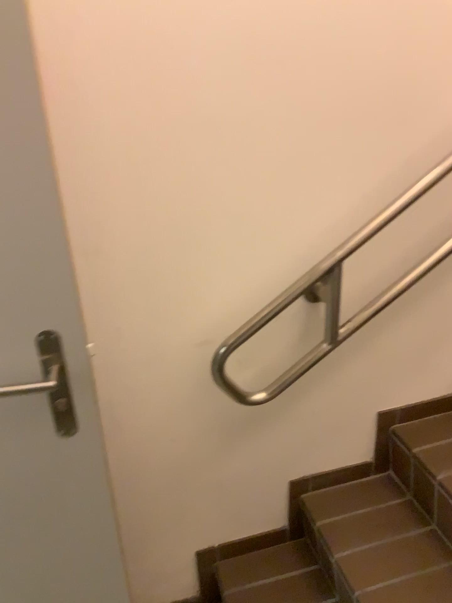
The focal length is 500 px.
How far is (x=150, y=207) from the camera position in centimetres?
103

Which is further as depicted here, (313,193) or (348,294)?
(348,294)

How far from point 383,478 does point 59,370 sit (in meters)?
1.05

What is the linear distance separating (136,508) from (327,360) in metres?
0.63

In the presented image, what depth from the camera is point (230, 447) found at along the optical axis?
134 centimetres

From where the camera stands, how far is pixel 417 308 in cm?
134

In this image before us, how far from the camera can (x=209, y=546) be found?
4.78ft

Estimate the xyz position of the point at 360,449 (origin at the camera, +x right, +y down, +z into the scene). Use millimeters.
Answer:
(398, 456, 1486)

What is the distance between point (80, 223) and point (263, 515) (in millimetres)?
1003

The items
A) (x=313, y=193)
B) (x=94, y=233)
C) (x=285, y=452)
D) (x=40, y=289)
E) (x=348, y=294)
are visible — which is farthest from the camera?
(x=285, y=452)

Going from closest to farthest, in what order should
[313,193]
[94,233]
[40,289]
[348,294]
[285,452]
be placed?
[40,289] < [94,233] < [313,193] < [348,294] < [285,452]

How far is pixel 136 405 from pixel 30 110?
28.0 inches

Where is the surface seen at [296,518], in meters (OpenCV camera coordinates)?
(0.20, 0.64, 1.44)

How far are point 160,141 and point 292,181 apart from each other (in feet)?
0.98

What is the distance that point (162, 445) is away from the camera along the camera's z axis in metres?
1.27

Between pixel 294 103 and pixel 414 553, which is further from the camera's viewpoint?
pixel 414 553

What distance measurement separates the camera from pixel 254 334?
122 cm

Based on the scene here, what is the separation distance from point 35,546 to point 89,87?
93 cm

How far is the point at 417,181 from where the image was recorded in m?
1.11

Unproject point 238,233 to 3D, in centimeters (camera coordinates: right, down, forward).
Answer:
(3, -14, 111)

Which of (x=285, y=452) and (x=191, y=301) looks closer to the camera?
(x=191, y=301)

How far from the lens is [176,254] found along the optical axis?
1.09 m

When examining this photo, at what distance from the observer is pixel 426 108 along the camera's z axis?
1.12 metres
